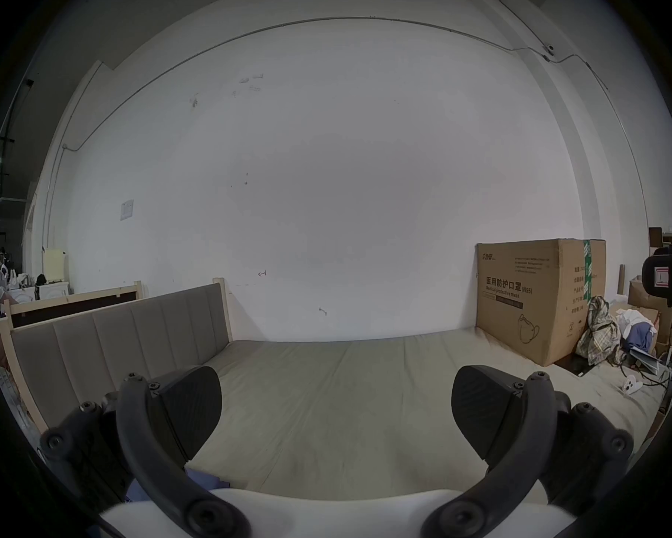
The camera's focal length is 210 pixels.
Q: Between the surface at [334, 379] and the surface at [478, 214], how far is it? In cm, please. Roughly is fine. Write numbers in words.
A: one hundred seventeen centimetres
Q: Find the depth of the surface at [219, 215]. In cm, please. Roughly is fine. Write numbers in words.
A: one hundred thirteen centimetres
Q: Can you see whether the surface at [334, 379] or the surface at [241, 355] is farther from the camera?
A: the surface at [241, 355]
